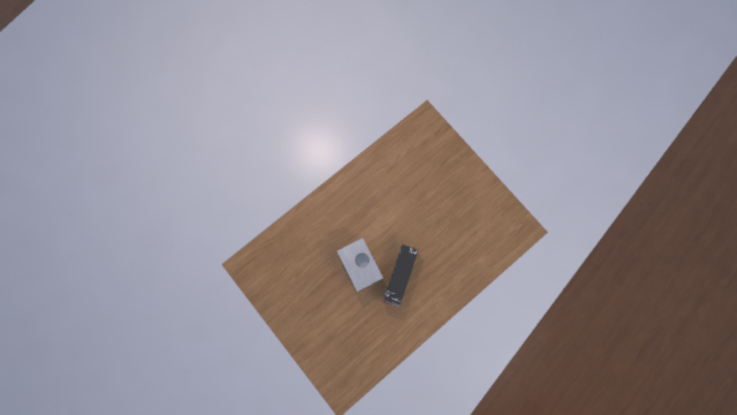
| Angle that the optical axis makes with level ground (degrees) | 80 |
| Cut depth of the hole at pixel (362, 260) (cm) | 2.2 |
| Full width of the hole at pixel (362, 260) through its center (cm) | 2.5 |
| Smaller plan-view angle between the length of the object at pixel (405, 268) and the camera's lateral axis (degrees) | 70 |
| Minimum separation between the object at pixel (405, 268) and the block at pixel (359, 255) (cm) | 1.4 |
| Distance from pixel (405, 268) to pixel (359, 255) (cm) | 8.5 |
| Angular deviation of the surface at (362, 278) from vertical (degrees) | 90 |
